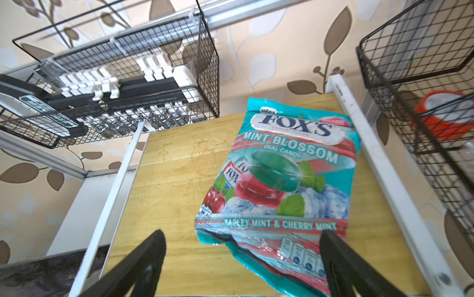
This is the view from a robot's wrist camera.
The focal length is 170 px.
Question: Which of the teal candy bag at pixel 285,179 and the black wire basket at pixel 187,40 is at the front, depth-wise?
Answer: the teal candy bag

